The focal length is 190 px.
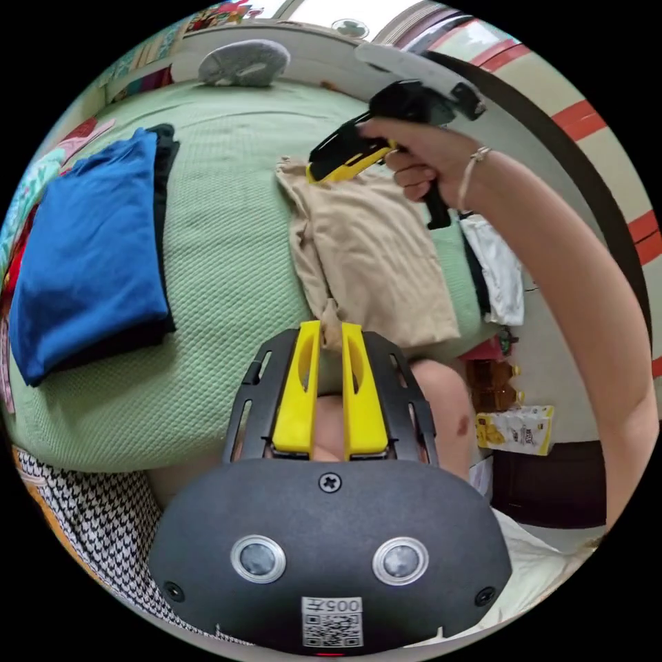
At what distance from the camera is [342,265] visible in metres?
0.295

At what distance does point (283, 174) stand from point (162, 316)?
0.327 m

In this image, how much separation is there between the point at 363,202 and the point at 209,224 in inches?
11.74

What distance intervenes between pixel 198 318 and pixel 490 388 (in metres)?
1.553

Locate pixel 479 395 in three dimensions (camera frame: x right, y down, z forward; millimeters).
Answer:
(1049, 439, 1133)

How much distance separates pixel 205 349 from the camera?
20.6 cm

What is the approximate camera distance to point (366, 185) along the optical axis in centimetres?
36.7

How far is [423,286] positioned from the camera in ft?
1.155

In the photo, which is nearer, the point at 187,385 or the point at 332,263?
the point at 187,385

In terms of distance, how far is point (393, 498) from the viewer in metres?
0.042

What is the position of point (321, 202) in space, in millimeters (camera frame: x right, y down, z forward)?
(-26, -242, 306)

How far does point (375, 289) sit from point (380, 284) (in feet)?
0.049

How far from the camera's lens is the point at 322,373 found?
0.851ft

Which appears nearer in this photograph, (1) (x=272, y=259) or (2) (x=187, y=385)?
(2) (x=187, y=385)

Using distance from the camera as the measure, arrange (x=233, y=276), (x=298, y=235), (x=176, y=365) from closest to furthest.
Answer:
(x=176, y=365)
(x=233, y=276)
(x=298, y=235)

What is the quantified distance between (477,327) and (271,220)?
1.806 ft

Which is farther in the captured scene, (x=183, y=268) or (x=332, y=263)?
(x=332, y=263)

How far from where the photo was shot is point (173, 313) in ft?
0.629

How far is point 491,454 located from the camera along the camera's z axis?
1269mm

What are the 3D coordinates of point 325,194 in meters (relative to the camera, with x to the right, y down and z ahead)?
(-0.019, -0.267, 0.313)

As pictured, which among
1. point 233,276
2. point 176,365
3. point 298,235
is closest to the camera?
point 176,365

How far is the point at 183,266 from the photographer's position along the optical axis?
20.3 cm

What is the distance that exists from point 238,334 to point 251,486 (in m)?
0.208
